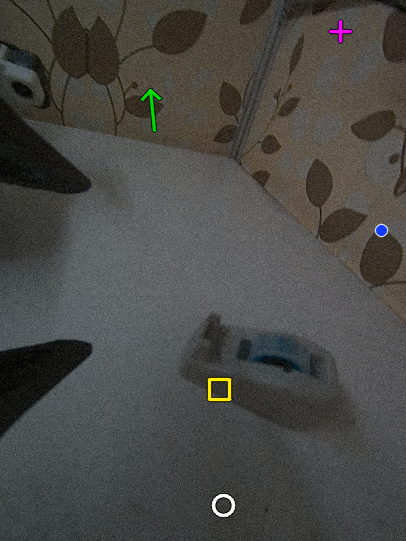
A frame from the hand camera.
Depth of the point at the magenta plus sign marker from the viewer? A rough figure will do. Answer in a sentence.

In this image, the depth of the point at the magenta plus sign marker is roughly 0.47 meters.

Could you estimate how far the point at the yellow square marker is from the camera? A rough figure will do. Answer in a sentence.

Measured from the camera, the point at the yellow square marker is 0.19 meters away.

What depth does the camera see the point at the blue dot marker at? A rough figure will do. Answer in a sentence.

The camera sees the point at the blue dot marker at a depth of 0.40 meters.

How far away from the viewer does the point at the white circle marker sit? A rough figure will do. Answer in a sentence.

Seen from the camera, the point at the white circle marker lies at a depth of 0.14 meters.

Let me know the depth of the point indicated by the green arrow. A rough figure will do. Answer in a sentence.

Along the camera's viewing axis, the point indicated by the green arrow is 0.69 meters out.

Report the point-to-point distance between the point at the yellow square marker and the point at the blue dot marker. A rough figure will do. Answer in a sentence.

Going straight from the point at the yellow square marker to the point at the blue dot marker covers 0.39 meters.

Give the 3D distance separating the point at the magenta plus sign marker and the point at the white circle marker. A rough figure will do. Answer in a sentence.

The straight-line distance between the point at the magenta plus sign marker and the point at the white circle marker is 0.78 meters.

